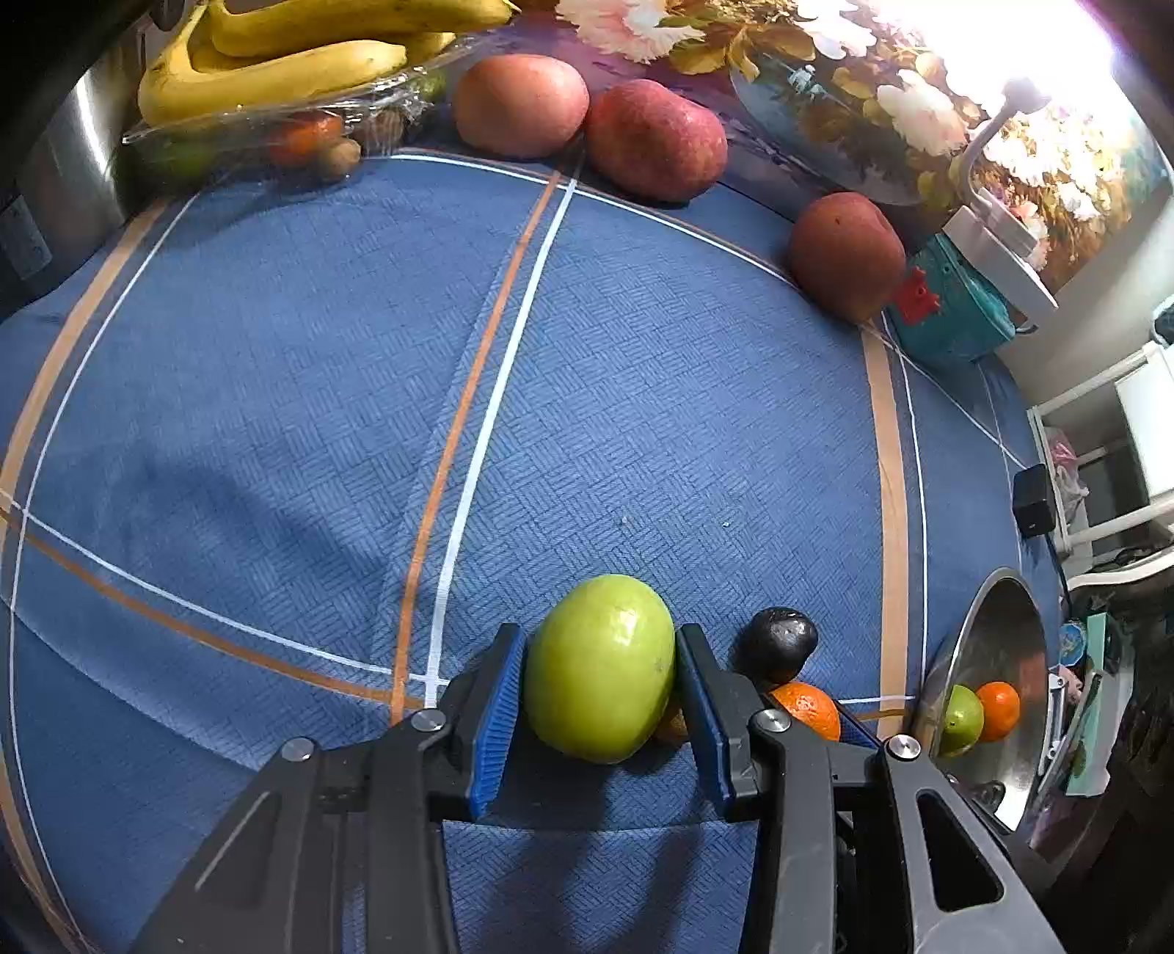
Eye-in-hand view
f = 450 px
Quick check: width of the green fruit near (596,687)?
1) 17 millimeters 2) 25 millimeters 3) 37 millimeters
3)
